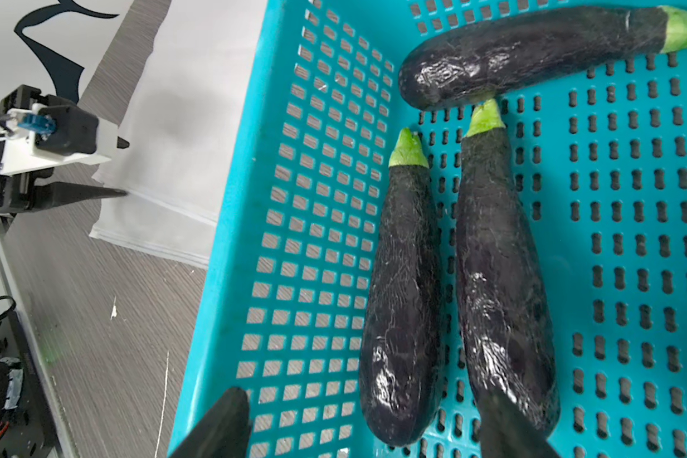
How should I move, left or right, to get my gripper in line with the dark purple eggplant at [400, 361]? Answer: Right.
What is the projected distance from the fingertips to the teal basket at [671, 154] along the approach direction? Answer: Approx. 10.6 cm.
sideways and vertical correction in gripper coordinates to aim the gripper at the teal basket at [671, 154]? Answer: 14.3 cm right, 2.1 cm up.
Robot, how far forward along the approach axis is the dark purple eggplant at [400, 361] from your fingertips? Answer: Approx. 6.1 cm.
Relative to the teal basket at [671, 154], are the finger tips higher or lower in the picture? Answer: Lower.
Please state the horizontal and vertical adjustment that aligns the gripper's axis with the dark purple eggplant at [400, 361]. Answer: 1.2 cm right, 5.8 cm down.
